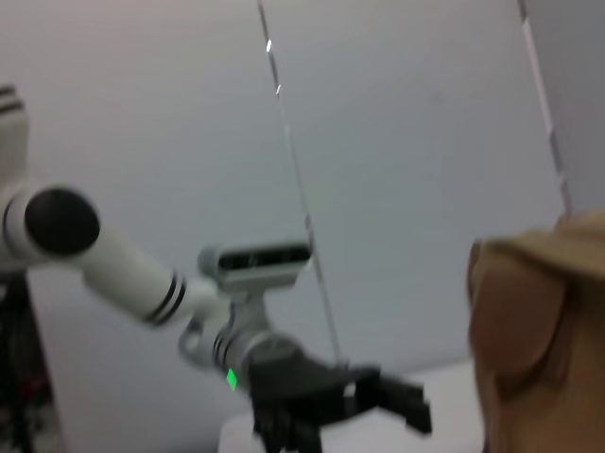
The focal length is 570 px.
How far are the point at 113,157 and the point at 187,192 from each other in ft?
0.396

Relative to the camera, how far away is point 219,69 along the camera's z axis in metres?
0.888

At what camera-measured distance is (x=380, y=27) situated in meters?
0.916

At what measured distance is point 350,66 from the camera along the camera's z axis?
91.3cm

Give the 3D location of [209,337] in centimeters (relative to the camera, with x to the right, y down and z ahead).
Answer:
(-10.4, 11.5, 60.1)

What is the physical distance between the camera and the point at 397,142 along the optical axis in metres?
0.929

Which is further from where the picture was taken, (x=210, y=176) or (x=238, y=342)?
(x=210, y=176)

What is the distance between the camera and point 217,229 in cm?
89.7

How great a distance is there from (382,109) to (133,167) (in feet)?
1.314

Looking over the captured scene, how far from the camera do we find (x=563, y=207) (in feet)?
3.187

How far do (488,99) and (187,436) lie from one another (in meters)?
0.721

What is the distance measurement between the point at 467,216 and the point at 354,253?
19.8cm

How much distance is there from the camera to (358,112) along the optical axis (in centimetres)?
91.8

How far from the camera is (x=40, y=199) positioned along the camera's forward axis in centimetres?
48.2

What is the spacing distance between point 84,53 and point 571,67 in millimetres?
736

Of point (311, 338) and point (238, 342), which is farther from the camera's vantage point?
point (311, 338)

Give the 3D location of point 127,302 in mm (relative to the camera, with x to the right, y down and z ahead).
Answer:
(-174, 72, 551)

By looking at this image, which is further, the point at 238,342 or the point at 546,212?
the point at 546,212

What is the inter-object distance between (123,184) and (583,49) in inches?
28.15

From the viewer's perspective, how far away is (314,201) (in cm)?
91.5

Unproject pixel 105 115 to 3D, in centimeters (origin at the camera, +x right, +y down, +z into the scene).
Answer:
(-30.7, -17.0, 87.1)
